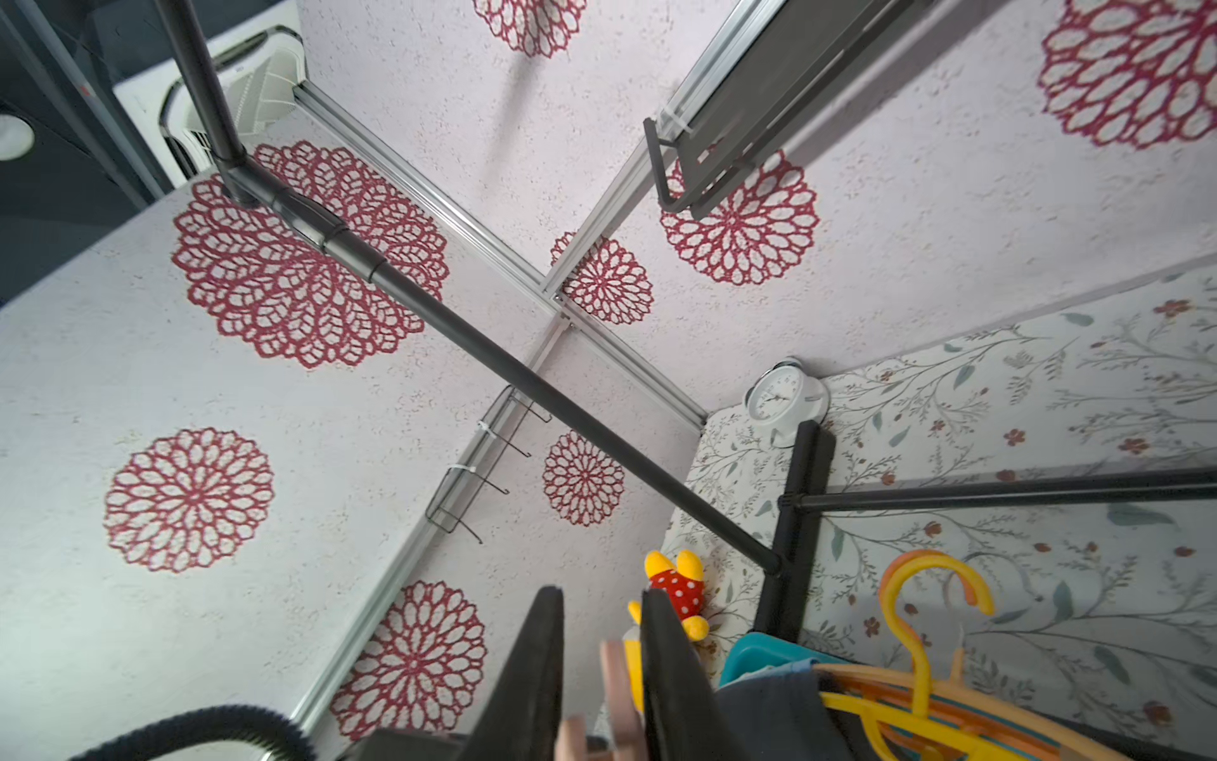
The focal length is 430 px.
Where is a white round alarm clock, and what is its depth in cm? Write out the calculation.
Pixel: (788, 397)
Edges: (755, 428), (815, 378)
Size in pixels = √((815 − 755)² + (428 − 378)²) = 78 px
Real size ≈ 10.9 cm
Depth = focal length × real size / size in pixels = 430 × 10.9 / 78 = 60.1 cm
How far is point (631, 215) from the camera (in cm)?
63.6
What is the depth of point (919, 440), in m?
0.477
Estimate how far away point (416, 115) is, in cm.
67.5
